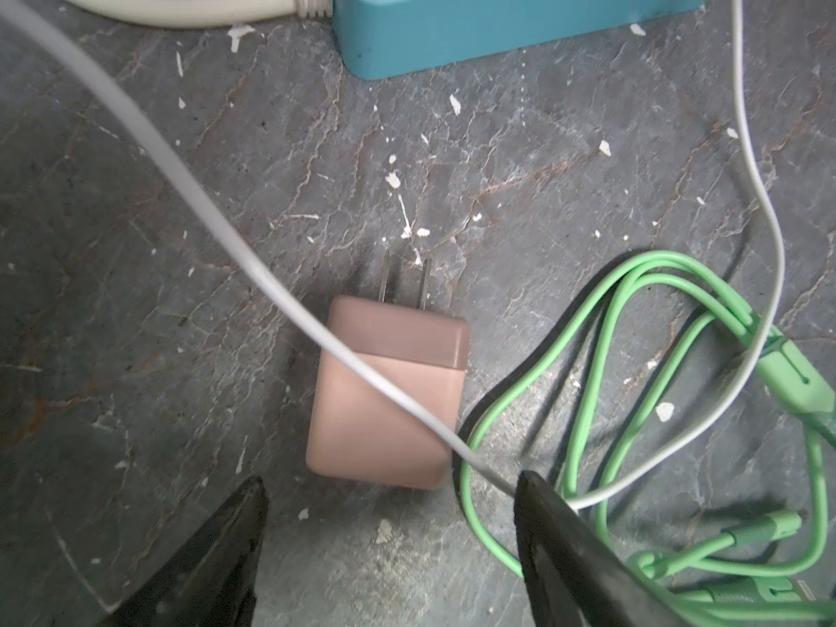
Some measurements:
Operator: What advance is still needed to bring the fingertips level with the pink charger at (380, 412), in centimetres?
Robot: 1.1 cm
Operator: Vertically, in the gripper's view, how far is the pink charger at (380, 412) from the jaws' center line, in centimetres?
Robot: Up by 1.9 cm
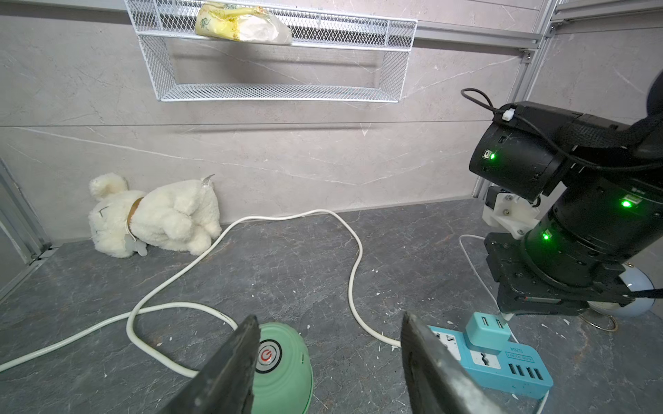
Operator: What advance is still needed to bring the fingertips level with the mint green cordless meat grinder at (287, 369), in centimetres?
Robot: 6.5 cm
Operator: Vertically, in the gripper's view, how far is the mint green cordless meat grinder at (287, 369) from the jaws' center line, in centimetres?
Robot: Down by 14.7 cm
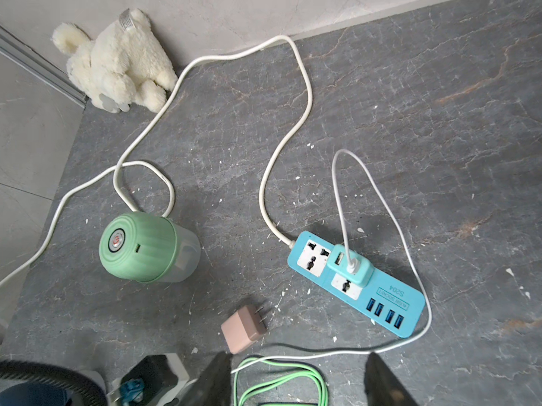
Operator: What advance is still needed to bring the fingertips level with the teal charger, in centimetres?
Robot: 12.6 cm
